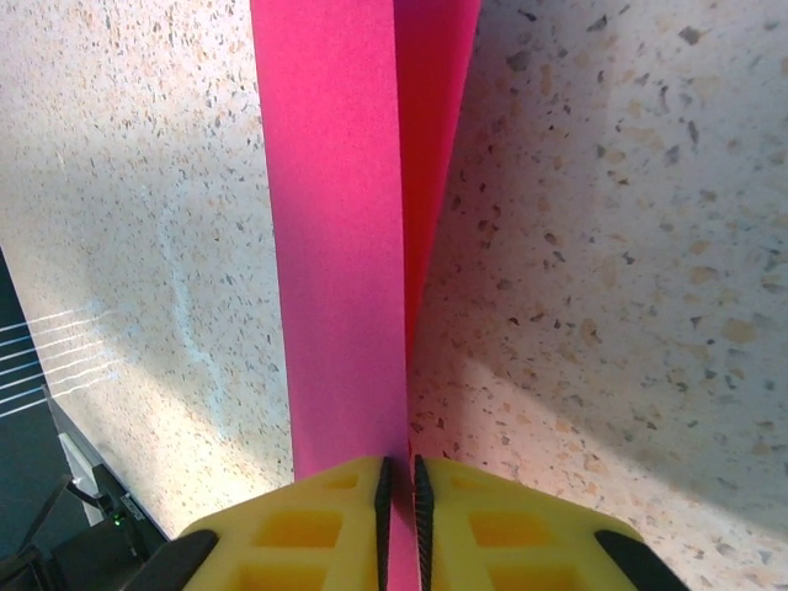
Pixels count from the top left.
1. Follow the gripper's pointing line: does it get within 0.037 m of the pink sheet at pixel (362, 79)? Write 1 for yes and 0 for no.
0
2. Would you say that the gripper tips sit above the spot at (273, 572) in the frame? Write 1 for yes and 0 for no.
1
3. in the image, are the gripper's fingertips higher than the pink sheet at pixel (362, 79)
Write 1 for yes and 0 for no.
0
